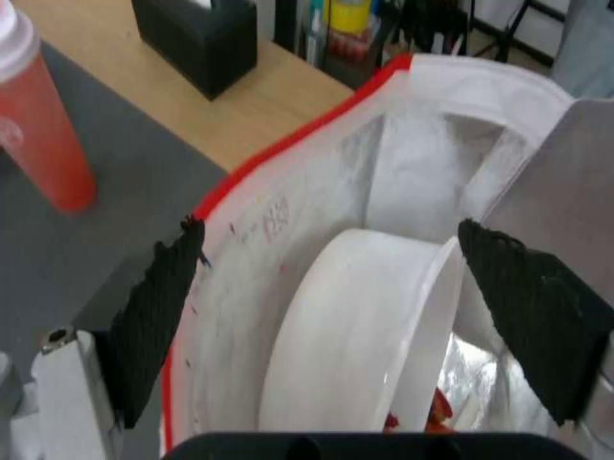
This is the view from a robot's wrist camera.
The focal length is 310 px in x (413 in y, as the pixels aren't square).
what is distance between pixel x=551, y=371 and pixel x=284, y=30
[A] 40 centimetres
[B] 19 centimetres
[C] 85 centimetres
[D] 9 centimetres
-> [C] 85 centimetres
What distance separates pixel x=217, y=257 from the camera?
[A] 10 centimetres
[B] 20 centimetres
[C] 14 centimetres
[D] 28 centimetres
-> [C] 14 centimetres
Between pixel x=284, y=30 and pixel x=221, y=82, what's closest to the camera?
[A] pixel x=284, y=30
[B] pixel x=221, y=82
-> [B] pixel x=221, y=82
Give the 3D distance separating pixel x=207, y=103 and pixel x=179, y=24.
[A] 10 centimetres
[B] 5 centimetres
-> [A] 10 centimetres
